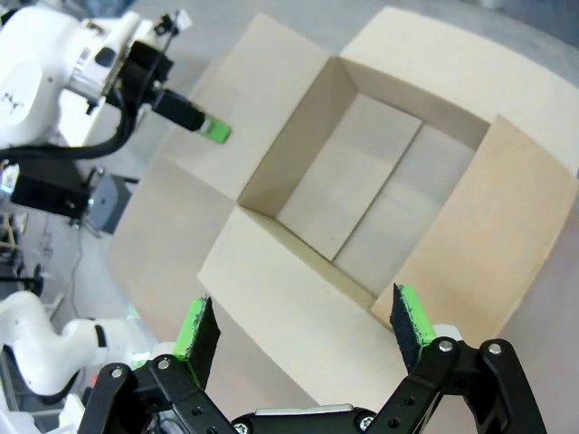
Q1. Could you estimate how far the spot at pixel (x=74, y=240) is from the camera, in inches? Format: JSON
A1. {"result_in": 98.2}

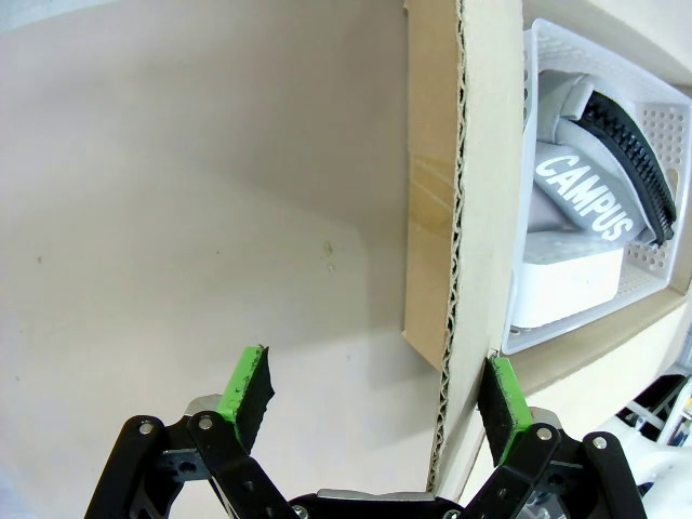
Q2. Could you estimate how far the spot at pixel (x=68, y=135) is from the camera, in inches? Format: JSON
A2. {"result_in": 7.0}

